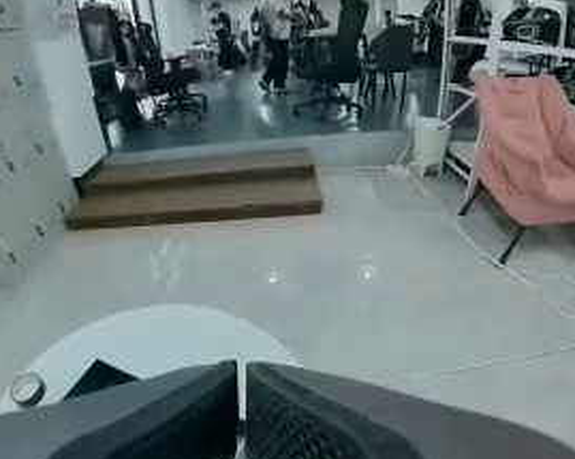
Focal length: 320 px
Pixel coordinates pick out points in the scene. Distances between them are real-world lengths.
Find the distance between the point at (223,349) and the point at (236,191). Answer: 1970 millimetres.
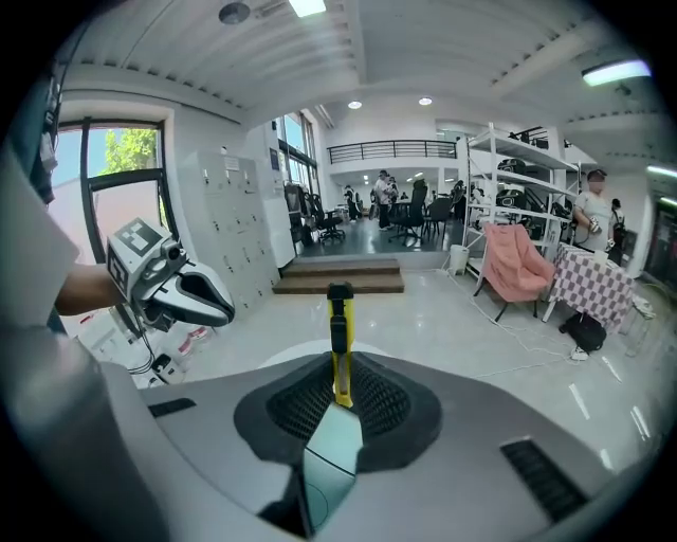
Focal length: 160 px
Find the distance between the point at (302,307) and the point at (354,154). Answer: 5850 millimetres.
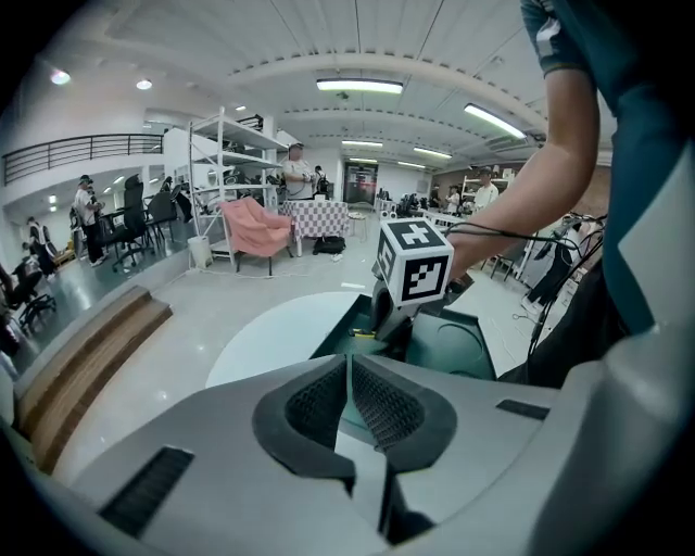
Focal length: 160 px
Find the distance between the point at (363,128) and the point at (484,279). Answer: 5411 millimetres.
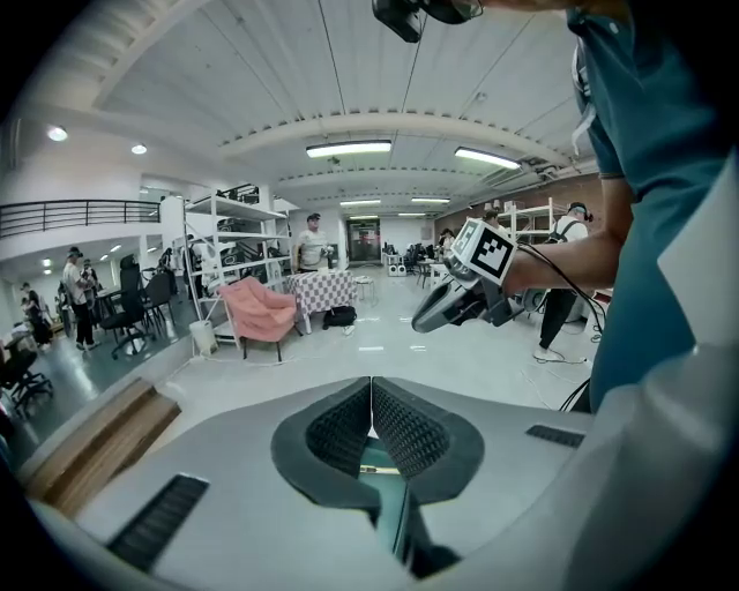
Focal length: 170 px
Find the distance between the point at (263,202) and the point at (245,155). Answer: 1512 millimetres.
